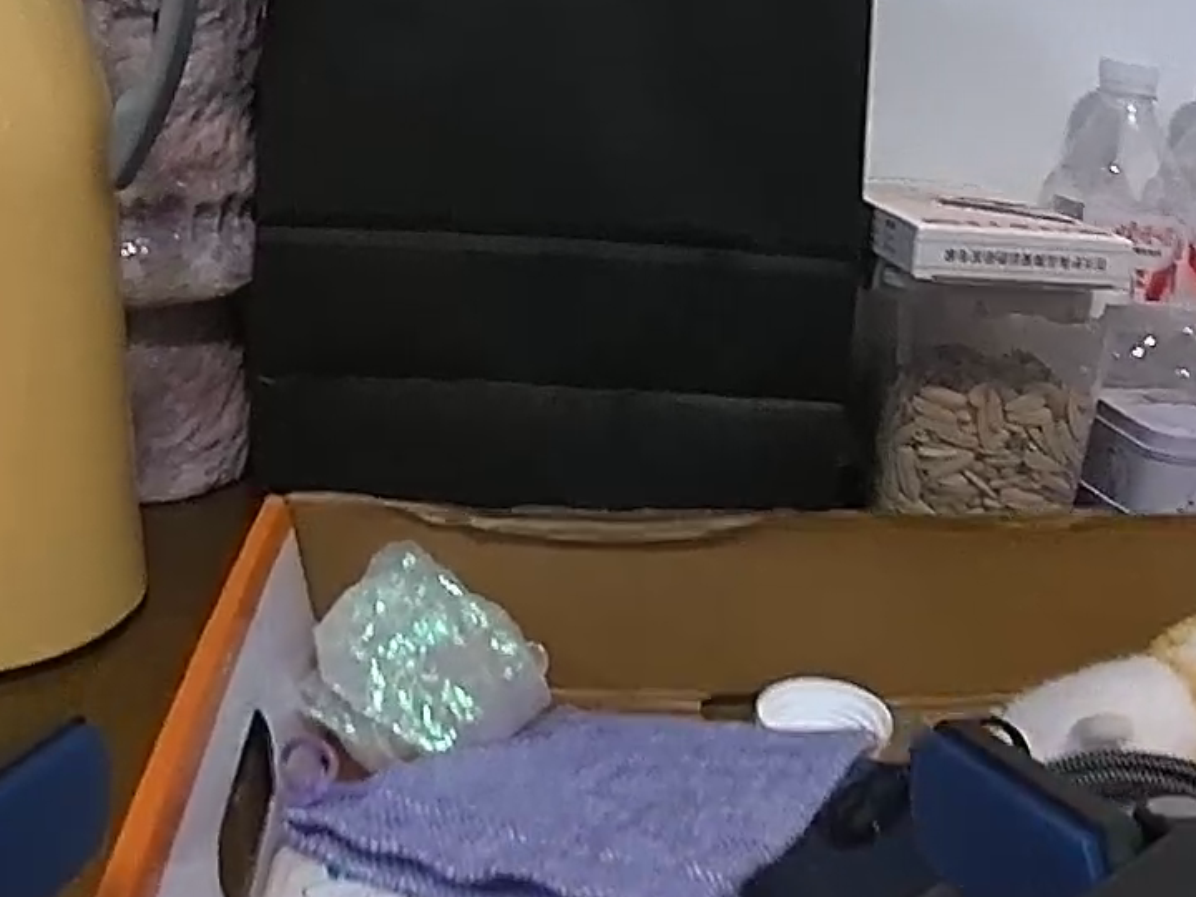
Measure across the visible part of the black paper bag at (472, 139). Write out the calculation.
True size ≈ 25.2 cm
Edge pixels: (256, 135), (864, 147)
Size in the image = √((864 − 256)² + (147 − 135)²) = 608 px
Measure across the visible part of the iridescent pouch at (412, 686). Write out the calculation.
True size ≈ 5.6 cm
Edge pixels: (350, 758), (488, 598)
Size in the image = √((488 − 350)² + (758 − 598)²) = 211 px
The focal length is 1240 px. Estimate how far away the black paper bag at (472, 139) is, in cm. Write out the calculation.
Distance = focal length × true size / size in the image = 1240 × 25.2 / 608 = 51.4 cm
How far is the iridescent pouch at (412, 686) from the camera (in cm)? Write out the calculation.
Distance = focal length × true size / size in the image = 1240 × 5.6 / 211 = 32.9 cm
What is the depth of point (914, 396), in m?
0.512
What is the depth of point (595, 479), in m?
0.529
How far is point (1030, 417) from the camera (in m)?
0.512
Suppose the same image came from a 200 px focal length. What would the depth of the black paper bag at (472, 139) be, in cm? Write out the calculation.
Distance = focal length × true size / size in the image = 200 × 25.2 / 608 = 8.3 cm
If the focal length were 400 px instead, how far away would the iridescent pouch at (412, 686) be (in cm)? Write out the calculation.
Distance = focal length × true size / size in the image = 400 × 5.6 / 211 = 10.6 cm
